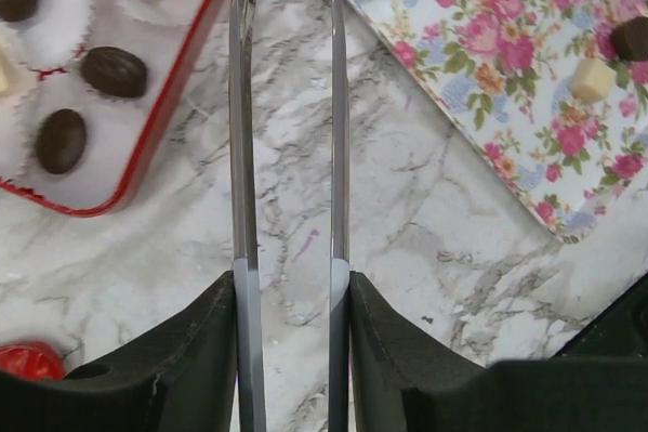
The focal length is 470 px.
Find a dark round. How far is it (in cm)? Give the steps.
Location: (62, 130)
Edges: (50, 172), (71, 110)
Size in the image = √((71 - 50)² + (172 - 110)²) = 65 px
True size ≈ 3.6 cm
Distance = focal length · true size / size in the image = 470 · 3.6 / 65 = 26.0 cm
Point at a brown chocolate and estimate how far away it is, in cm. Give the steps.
Location: (632, 35)
Edges: (632, 20), (632, 61)
Size in the image = 61 - 20 = 41 px
True size ≈ 3.0 cm
Distance = focal length · true size / size in the image = 470 · 3.0 / 41 = 34.4 cm
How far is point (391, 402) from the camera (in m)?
0.06
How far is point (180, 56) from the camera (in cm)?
23.7
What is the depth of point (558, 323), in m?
0.37
